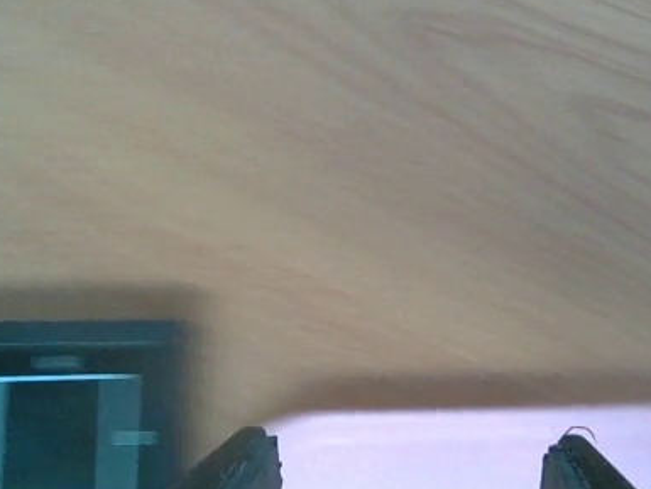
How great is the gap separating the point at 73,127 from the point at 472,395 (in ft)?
0.477

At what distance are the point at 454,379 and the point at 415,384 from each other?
12 mm

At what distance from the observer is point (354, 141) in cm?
21.1

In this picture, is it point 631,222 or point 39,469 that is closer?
point 39,469

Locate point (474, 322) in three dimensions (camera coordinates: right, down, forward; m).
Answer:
(0.046, 0.024, 0.203)

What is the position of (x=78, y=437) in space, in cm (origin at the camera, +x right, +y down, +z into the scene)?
(-6.3, 5.0, 18.0)

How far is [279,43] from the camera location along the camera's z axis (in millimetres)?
215

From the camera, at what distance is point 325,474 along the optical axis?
7.55 inches

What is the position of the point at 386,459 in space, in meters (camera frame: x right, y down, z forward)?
(0.018, 0.063, 0.193)

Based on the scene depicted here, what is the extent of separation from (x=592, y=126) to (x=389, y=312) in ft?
0.306

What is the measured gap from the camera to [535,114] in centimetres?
21.4

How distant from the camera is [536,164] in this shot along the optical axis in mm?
211

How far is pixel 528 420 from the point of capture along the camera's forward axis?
0.620 ft

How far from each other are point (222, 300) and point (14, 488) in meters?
0.070

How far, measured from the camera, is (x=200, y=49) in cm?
21.4

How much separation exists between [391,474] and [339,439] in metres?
0.019

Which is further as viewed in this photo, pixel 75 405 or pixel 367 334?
pixel 367 334

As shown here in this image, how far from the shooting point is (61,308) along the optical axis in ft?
0.659

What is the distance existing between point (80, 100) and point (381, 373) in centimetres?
12.3

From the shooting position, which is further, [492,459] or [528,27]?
[528,27]

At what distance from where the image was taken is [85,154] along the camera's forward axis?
0.208 m
